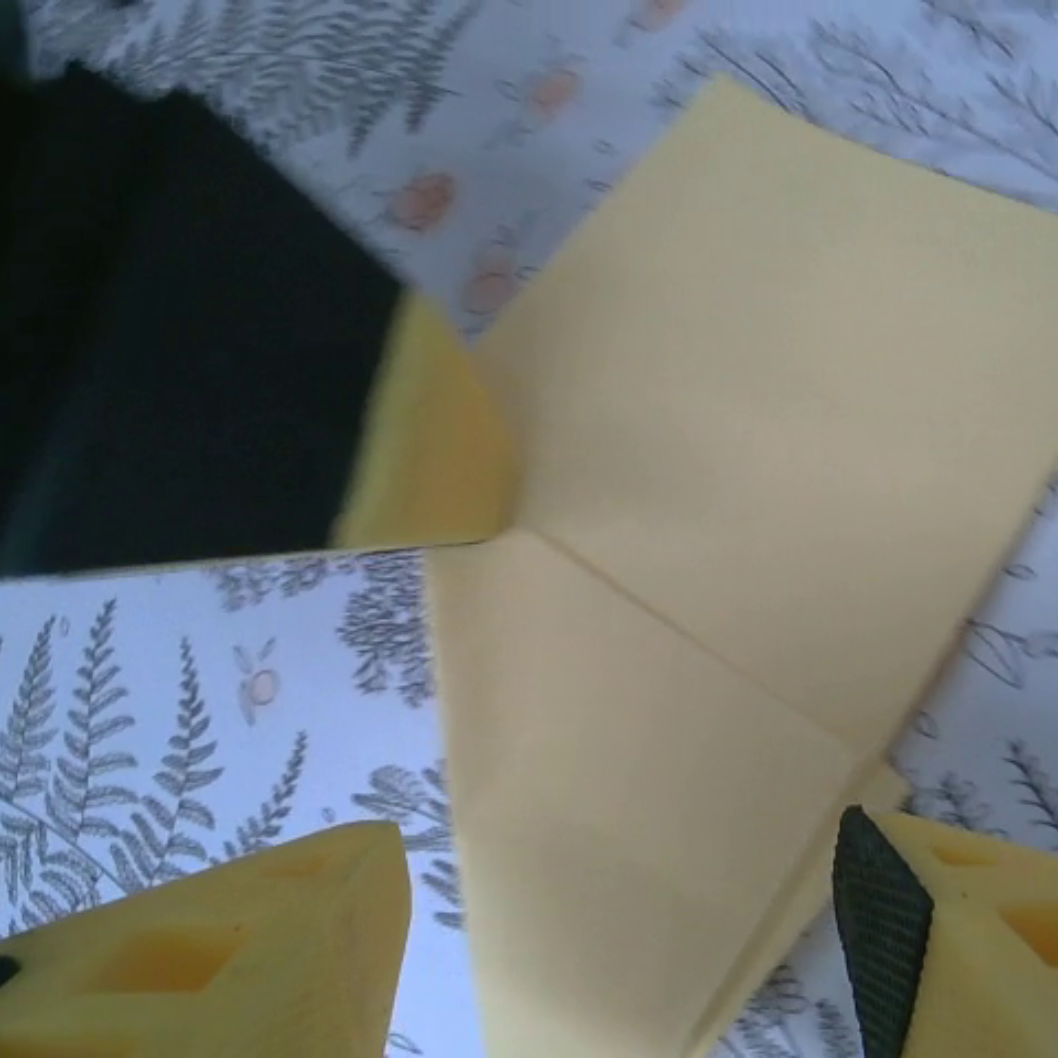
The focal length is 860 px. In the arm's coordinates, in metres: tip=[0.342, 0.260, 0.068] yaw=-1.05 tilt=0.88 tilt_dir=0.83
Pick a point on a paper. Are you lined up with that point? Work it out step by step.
Paper: at (799, 380)
Spot straight below the gripper: (741, 863)
Gap right in the picture ≈ 0.018 m
Gap up in the picture ≈ 0.087 m
Picture right, in the arm's axes = (cos(yaw), sin(yaw)) = (cos(-1.05), sin(-1.05)) = (0.498, -0.867)
Picture up, in the arm's axes = (-sin(yaw), cos(yaw)) = (0.867, 0.498)
Move = gap right · picture right + gap up · picture up = 0.018 · (0.498, -0.867) + 0.087 · (0.867, 0.498) = (0.084, 0.028) m
Target = tip + move = (0.342, 0.260) + (0.084, 0.028) = (0.426, 0.288) m
Distance to move = √(0.084² + 0.028²) = 0.089 m
Lined up (within 0.02 m)? 0.089 ≥ 0.02, so no
